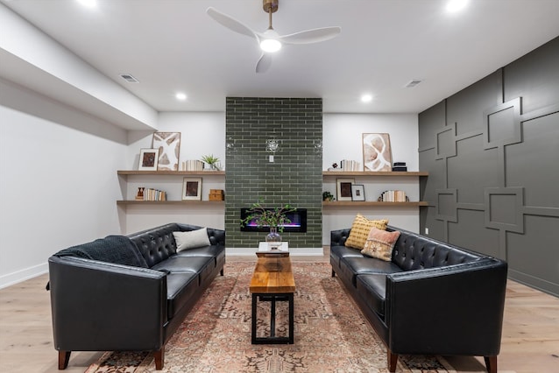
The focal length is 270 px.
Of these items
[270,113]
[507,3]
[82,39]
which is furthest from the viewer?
[270,113]

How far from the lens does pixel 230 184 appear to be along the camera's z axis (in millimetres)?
5250

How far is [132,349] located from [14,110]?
3695 millimetres

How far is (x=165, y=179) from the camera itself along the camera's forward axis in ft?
19.6

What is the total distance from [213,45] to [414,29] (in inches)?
92.4

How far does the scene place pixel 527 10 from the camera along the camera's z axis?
8.63 ft

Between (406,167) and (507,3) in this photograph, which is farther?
(406,167)

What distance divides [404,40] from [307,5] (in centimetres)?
135

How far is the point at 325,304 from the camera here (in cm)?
286

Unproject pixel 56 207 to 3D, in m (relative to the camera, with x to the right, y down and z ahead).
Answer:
(-3.47, 0.33, 4.13)

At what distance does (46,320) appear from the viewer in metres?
2.50

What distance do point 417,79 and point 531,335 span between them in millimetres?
3596

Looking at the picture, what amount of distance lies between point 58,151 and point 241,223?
318 centimetres

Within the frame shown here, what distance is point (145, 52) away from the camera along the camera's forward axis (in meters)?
3.45

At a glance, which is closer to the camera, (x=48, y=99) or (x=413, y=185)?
(x=48, y=99)

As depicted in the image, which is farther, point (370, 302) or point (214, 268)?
point (214, 268)

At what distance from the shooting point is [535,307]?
2816mm

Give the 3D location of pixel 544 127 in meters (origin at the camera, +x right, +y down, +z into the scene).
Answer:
(3.23, -0.72, 3.23)

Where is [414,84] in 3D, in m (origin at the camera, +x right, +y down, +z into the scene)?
(2.28, -1.72, 4.46)

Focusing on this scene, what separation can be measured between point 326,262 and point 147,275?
340 cm

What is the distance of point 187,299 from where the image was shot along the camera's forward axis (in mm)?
2228

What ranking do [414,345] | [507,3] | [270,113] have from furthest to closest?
1. [270,113]
2. [507,3]
3. [414,345]

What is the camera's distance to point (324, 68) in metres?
3.91
